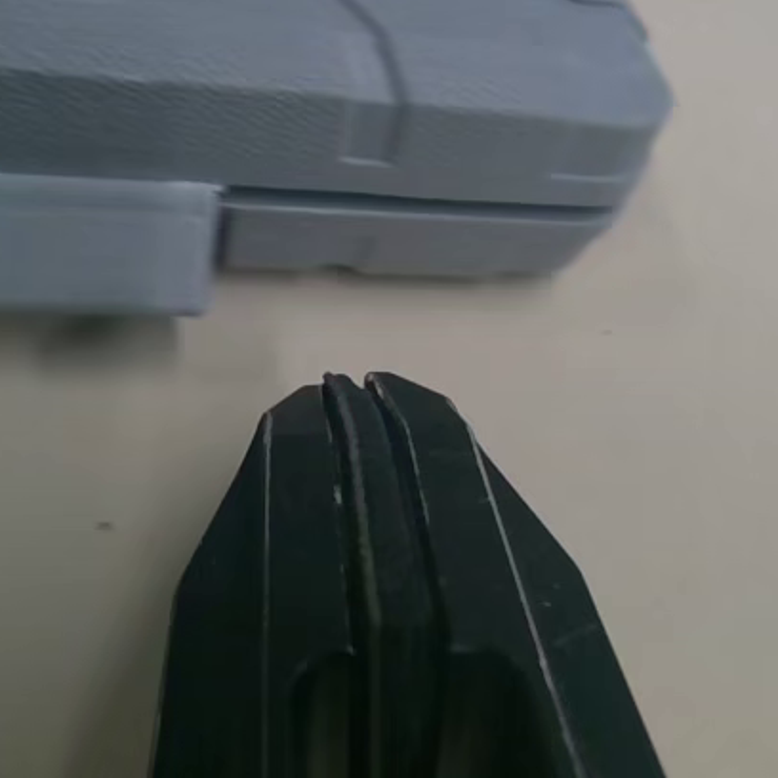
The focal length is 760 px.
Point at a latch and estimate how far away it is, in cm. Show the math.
Position in the image: (77, 243)
Endpoints: (76, 313), (84, 178)
Span in the image = sqrt((84 - 76)^2 + (313 - 178)^2) = 135 px
Real span ≈ 1.9 cm
Depth = focal length * real span / span in the image = 760 * 1.9 / 135 = 10.7 cm
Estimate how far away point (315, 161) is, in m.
0.11
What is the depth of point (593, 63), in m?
0.12
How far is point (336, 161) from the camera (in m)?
0.11
